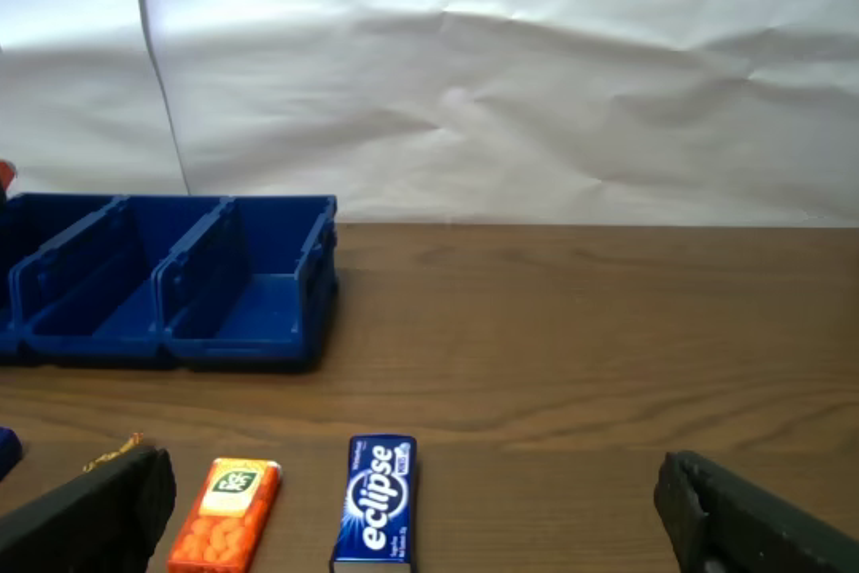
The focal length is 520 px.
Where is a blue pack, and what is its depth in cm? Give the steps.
Pixel: (373, 502)
Endpoints: (344, 503), (414, 503)
Apparent span = 414 - 344 = 70 px
True span ~ 3.5 cm
Distance = focal length * true span / apparent span = 520 * 3.5 / 70 = 26.0 cm
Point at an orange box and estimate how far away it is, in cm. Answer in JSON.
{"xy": [225, 513], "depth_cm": 25.9}
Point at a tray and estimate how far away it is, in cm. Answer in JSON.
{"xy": [247, 303], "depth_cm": 45.1}
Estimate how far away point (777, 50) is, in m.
0.491
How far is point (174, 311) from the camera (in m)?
0.356
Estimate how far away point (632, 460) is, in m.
0.309
